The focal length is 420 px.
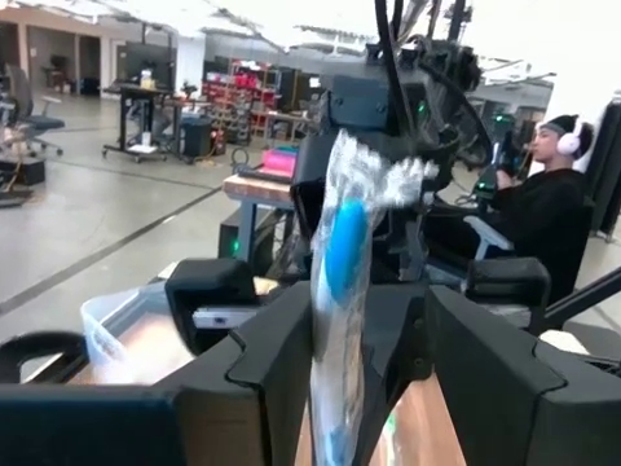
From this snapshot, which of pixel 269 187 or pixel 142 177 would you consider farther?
pixel 142 177

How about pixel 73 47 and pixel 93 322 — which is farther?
pixel 73 47

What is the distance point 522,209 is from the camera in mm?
1728

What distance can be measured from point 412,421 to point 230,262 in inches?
14.39

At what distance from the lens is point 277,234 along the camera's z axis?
2684 millimetres

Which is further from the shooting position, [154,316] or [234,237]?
[234,237]

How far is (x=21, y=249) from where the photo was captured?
2825 millimetres

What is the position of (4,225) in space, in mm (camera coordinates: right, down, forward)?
(-2233, -52, 3165)

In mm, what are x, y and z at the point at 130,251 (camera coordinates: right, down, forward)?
(-1258, 131, 2995)

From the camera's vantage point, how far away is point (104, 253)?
9.574 ft

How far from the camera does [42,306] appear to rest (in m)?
2.210

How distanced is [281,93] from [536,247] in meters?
4.428

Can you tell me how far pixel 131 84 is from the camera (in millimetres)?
5374

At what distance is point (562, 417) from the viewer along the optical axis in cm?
5.1

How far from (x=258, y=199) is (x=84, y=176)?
3.849m

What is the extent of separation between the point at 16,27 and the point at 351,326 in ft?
21.828

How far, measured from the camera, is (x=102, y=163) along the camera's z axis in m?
5.360

